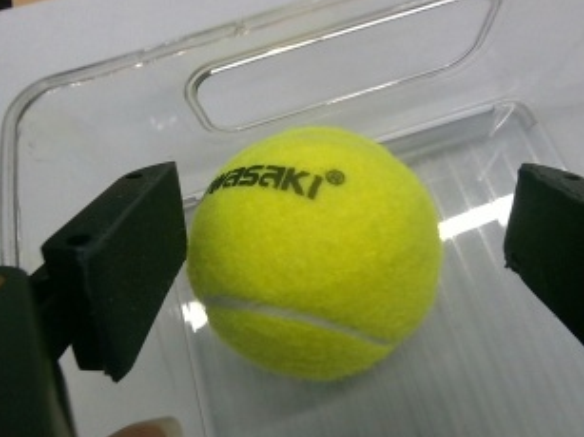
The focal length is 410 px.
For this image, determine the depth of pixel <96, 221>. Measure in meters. ~0.076 meters
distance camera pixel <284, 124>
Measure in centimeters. ~16.6 centimeters
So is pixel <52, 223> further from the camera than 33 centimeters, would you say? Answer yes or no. no
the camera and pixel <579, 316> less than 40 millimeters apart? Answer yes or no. no
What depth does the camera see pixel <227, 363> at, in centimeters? ~13.6 centimeters
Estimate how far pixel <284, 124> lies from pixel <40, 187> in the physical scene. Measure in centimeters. ~10.3 centimeters
